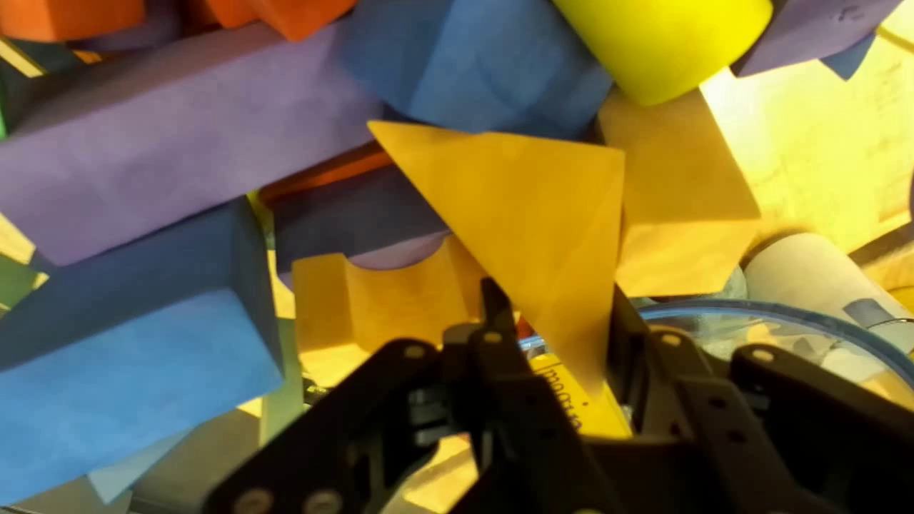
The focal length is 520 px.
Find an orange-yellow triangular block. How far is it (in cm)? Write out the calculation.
Pixel: (522, 191)
Opposite edges: (479, 262), (613, 149)
Span in pixels = sqrt((613 - 479)**2 + (262 - 149)**2) = 175 px
True span ~ 4.7 cm
Depth = focal length * true span / span in pixels = 520 * 4.7 / 175 = 14.0 cm
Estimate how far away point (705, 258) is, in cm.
14.6
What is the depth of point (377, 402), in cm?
9.9
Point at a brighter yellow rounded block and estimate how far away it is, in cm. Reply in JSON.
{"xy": [661, 41], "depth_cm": 11.9}
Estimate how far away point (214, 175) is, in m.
0.154
